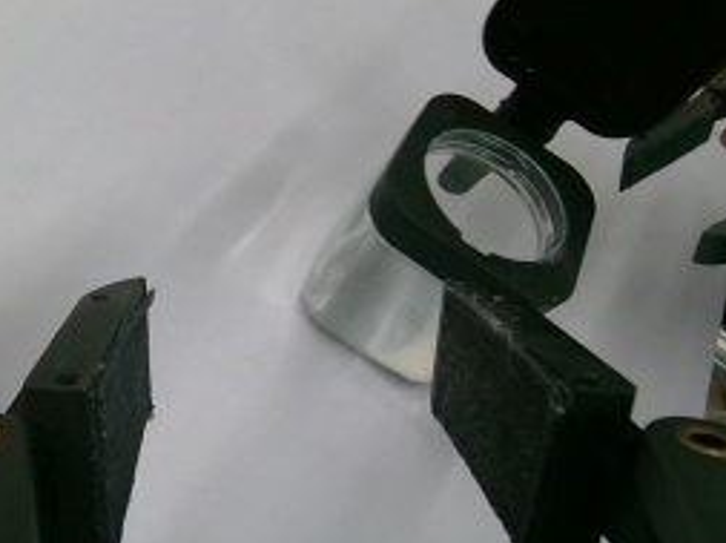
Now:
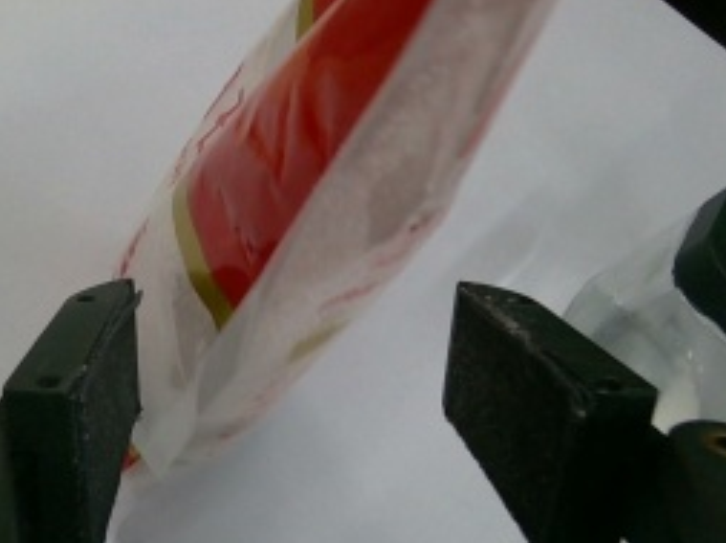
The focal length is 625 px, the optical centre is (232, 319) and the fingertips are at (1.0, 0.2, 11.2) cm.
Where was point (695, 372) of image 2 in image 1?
[405, 313]
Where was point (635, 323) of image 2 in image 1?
[360, 268]
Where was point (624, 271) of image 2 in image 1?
[355, 211]
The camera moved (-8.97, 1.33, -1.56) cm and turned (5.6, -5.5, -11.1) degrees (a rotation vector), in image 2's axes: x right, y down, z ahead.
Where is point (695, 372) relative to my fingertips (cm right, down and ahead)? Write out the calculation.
Same point in image 1: (405, 313)
Lens distortion: small
Corrected for the turn = (405, 313) rotated by (-5.6, 5.5, 11.1) degrees = (464, 415)
Shift in x = 464 - 695 = -231 px
Pixels from centre = 464 - 232 = 232 px
Depth = (focal length * move right - pixels from centre * move ahead) / shift = (625 * (-8.97) - 232 * (-1.56)) / (-231) = (-5606.25 - (-361.92)) / (-231) = -5244.33 / (-231) = 22.7 cm
Right of the camera ~ 17.0 cm
Down from the camera ~ 1.9 cm
From the fingertips = (right, down, depth) - fingertips = (17.0, 1.9, 22.7) - (1.0, 0.2, 11.2) = (16.0, 1.7, 11.5) cm
Between the fingers? no
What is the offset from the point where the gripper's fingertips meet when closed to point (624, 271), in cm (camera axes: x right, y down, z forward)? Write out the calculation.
Same point in image 1: (355, 211)
Lens distortion: small
Corrected for the turn = (355, 211) rotated by (-5.6, 5.5, 11.1) degrees = (430, 303)
Shift in x = 430 - 624 = -194 px
Pixels from centre = 430 - 232 = 198 px
Depth = (focal length * move right - pixels from centre * move ahead) / shift = (625 * (-8.97) - 198 * (-1.56)) / (-194) = (-5606.25 - (-308.88)) / (-194) = -5297.37 / (-194) = 27.3 cm
Right of the camera ~ 17.3 cm
Down from the camera ~ -2.1 cm
From the fingertips = (right, down, depth) - fingertips = (17.3, -2.1, 27.3) - (1.0, 0.2, 11.2) = (16.3, -2.3, 16.1) cm
Between the fingers? no
